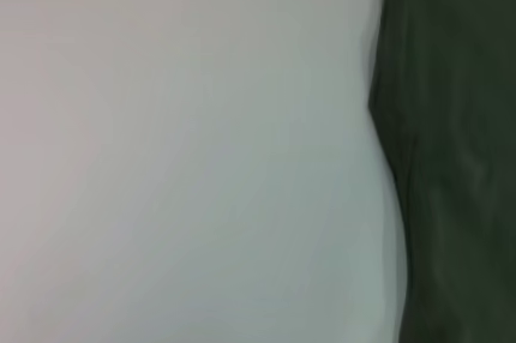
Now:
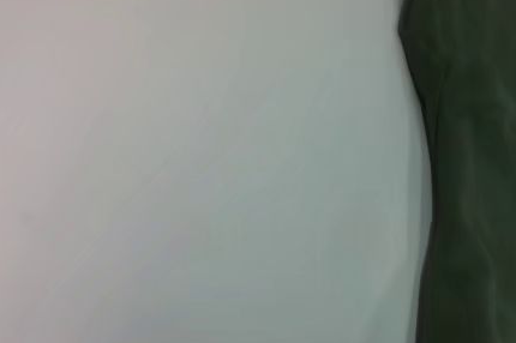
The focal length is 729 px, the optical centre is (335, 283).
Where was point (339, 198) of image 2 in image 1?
[318, 272]
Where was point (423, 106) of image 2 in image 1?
[394, 176]
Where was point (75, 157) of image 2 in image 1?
[78, 264]
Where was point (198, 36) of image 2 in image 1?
[184, 140]
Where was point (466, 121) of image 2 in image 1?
[436, 186]
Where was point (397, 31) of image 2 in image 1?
[368, 108]
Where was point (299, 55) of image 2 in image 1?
[276, 144]
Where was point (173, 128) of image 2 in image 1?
[164, 227]
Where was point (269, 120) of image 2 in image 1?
[251, 208]
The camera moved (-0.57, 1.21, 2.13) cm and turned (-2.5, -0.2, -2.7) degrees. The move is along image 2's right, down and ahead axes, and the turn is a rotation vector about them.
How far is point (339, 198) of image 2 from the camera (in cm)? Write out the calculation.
Match in image 1: (318, 272)
Lens distortion: small
With the camera's turn undone = (318, 272) rotated by (2.5, 0.2, 2.7) degrees = (322, 239)
Shift in y = 239 − 198 = 41 px
Pixels from centre = 239 − 283 = -44 px
Depth = (focal length × move down − pixels from centre × move ahead) / shift = (729 × 1.21 − (-44) × 2.13) / 41 = (882.09 − (-93.72)) / 41 = 975.81 / 41 = 23.8 cm
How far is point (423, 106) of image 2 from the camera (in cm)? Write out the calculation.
Match in image 1: (394, 176)
Lens distortion: small
With the camera's turn undone = (394, 176) rotated by (2.5, 0.2, 2.7) degrees = (403, 146)
Shift in y = 146 − 106 = 40 px
Pixels from centre = 146 − 283 = -137 px
Depth = (focal length × move down − pixels from centre × move ahead) / shift = (729 × 1.21 − (-137) × 2.13) / 40 = (882.09 − (-291.81)) / 40 = 1173.9 / 40 = 29.3 cm
